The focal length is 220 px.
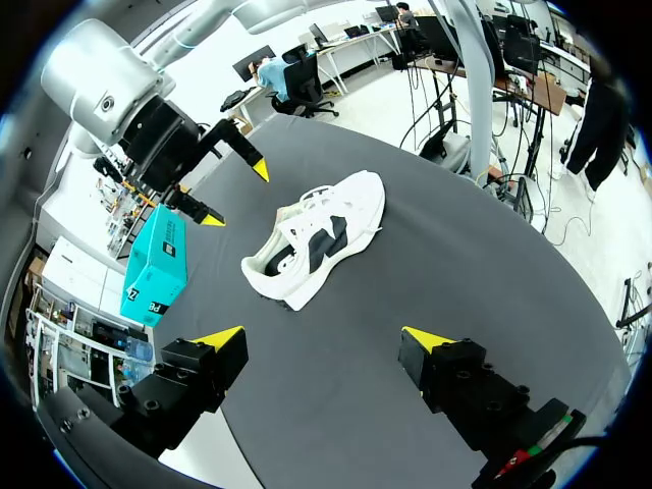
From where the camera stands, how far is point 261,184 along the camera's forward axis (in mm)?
626

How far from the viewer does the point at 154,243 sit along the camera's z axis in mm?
536

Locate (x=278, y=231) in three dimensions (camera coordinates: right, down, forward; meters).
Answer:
(-0.077, -0.030, 0.358)

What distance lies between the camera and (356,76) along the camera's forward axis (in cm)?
281.9

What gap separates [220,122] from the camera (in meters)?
0.20

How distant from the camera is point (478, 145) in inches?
23.67

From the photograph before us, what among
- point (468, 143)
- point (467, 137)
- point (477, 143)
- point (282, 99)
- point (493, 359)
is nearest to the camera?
point (493, 359)

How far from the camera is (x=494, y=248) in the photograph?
25.7 cm

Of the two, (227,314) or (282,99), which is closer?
(227,314)

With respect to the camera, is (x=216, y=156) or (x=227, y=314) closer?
(x=227, y=314)

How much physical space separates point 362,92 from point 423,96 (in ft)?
3.08

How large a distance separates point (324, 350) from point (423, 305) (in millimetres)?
164

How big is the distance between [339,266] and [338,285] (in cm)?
3.5

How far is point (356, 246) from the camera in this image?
0.35 metres

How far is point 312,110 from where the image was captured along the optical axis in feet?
7.52

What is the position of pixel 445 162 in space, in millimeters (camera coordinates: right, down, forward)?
(602, -432, 879)

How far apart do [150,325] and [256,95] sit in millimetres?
2735
